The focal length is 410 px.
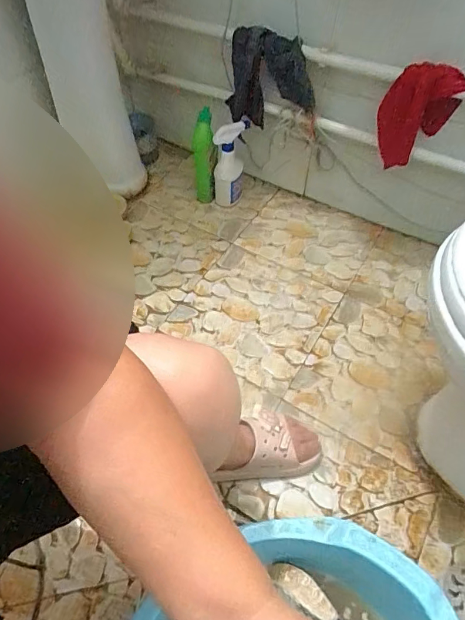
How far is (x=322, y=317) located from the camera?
88.1cm

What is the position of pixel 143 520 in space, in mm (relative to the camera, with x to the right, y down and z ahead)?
(-53, 126, 246)

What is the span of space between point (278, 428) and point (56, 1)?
0.857 meters

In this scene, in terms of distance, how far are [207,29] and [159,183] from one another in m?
0.364

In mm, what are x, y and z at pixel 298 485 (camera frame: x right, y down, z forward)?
(110, 293, 686)

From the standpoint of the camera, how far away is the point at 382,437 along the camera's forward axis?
728 millimetres

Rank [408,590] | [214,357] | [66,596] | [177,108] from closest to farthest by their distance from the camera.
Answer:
[214,357] → [408,590] → [66,596] → [177,108]

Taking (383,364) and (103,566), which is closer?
(103,566)

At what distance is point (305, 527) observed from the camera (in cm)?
49.9

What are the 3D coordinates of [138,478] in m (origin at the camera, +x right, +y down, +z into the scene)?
(-0.057, 0.102, 0.249)

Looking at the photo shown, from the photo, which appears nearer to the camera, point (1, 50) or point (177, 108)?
point (1, 50)

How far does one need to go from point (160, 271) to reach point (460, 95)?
683 mm

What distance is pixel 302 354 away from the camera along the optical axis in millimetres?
828

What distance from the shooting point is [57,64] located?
86.6 centimetres

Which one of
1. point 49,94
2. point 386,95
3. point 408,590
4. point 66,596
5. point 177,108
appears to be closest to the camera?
point 408,590

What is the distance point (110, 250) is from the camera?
0.996 metres

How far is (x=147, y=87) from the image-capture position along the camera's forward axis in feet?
3.553

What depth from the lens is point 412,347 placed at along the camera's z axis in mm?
834

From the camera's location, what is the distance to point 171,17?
95.9 centimetres

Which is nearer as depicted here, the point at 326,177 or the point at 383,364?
the point at 383,364

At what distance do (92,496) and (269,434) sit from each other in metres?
0.447

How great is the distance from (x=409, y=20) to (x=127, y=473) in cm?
72.1

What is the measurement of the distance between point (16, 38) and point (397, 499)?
1.089 meters
